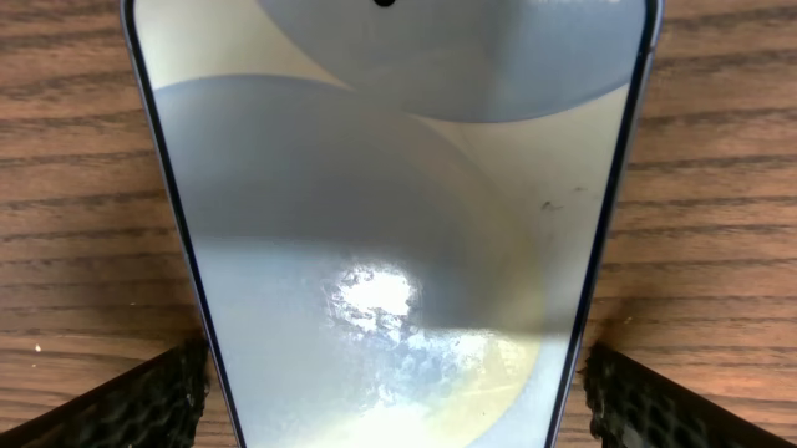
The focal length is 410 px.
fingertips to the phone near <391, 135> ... 55 millimetres
